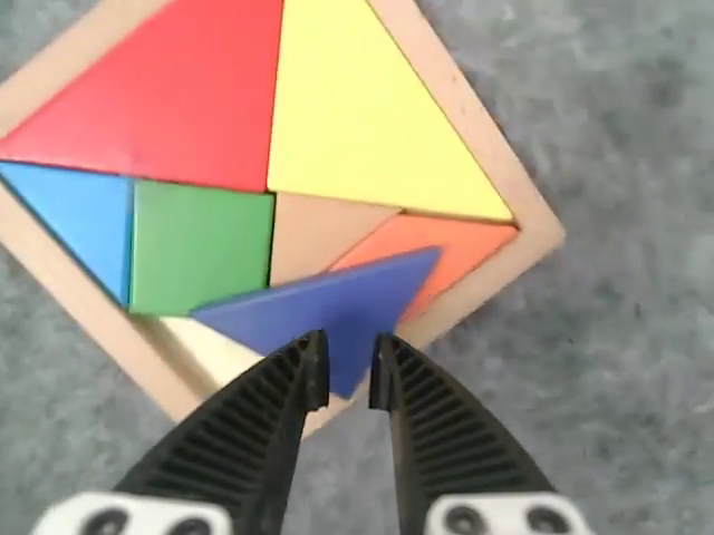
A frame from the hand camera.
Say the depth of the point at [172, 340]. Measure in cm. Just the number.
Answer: 14.7
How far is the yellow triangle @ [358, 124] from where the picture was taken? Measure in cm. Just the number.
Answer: 13.4
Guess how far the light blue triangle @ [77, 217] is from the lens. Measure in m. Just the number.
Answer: 0.132
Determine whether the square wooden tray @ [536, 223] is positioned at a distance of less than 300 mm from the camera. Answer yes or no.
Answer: yes
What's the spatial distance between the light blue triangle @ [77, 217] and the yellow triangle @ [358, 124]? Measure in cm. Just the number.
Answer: 7.8
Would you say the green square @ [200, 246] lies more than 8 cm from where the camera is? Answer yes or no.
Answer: yes
